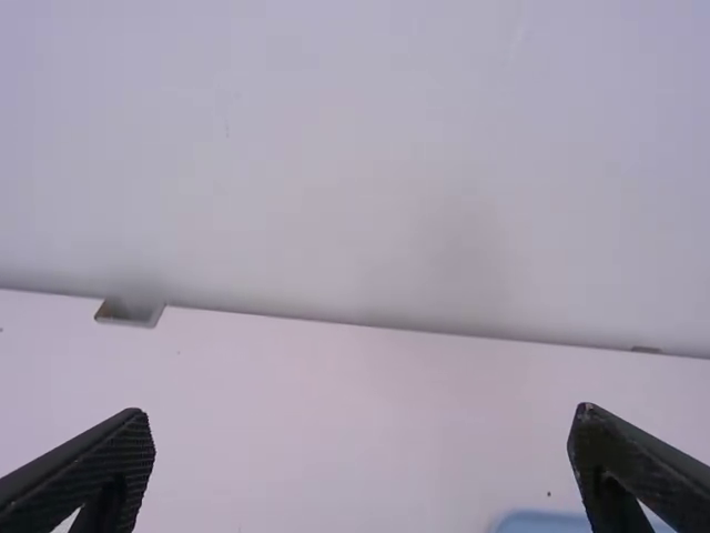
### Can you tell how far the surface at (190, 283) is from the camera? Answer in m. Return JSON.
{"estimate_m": 0.473}

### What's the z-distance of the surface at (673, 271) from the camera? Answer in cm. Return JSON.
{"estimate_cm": 42.0}

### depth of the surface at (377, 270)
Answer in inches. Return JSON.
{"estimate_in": 17.4}

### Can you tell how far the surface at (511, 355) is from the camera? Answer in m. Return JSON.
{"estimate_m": 0.464}

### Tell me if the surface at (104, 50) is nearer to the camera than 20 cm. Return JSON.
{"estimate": false}

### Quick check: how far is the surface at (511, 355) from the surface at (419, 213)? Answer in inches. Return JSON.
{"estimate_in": 7.6}

